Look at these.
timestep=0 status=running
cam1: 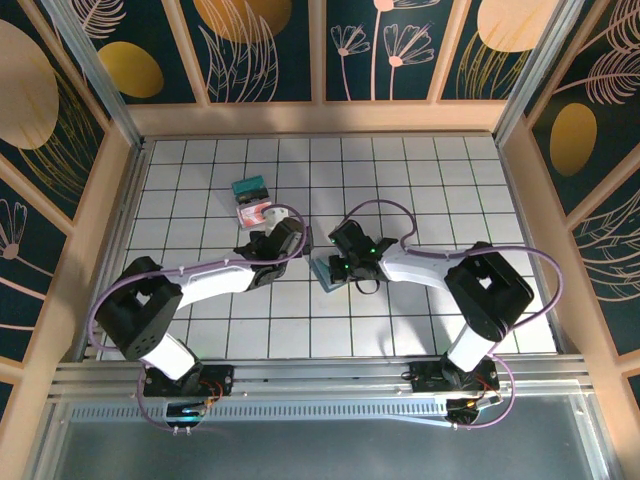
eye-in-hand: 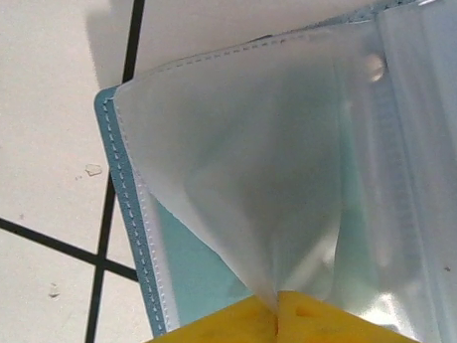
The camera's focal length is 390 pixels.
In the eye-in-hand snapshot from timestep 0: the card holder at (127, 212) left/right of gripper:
left
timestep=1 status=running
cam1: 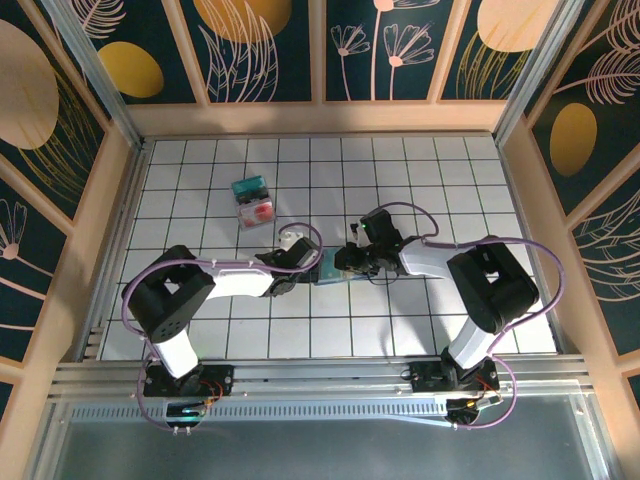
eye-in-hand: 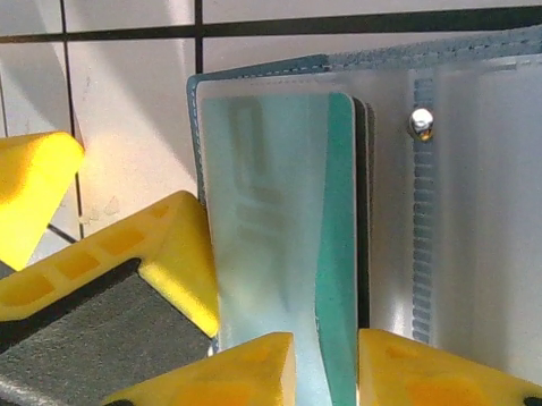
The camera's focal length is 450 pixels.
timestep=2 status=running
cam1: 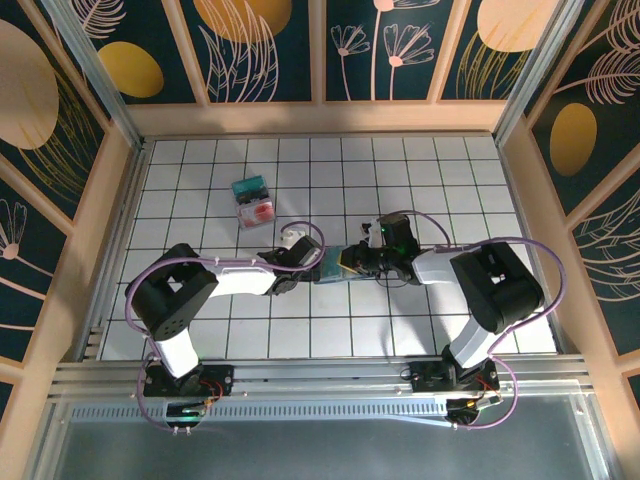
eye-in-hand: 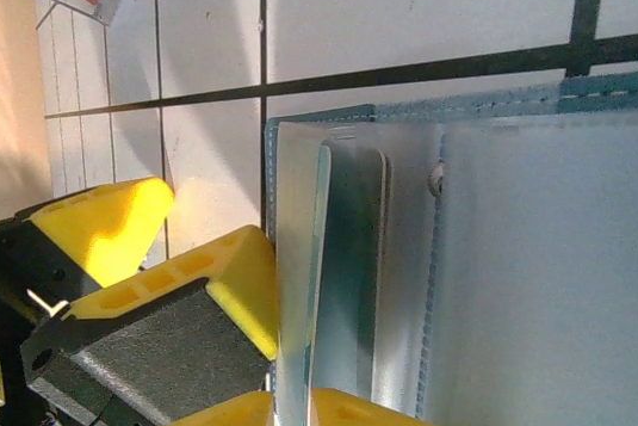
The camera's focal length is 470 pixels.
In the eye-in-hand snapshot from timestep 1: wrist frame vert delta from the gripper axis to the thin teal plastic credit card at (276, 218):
0.7 inches up
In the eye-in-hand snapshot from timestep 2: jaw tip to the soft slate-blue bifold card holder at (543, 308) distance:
2.0 inches
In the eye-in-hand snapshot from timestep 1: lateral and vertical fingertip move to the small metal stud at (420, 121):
0.7 inches right, 1.8 inches up
